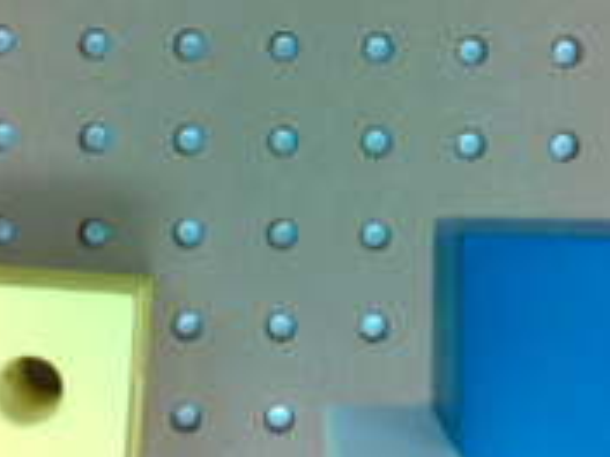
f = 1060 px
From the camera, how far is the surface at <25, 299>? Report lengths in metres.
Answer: 0.251 metres
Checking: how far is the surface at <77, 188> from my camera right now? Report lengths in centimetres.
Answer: 27.8 centimetres
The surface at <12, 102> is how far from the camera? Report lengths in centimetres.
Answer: 27.6 centimetres
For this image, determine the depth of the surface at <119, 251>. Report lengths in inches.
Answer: 11.0 inches
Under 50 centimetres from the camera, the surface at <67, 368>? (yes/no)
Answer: yes
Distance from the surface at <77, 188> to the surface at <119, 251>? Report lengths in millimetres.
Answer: 20 millimetres
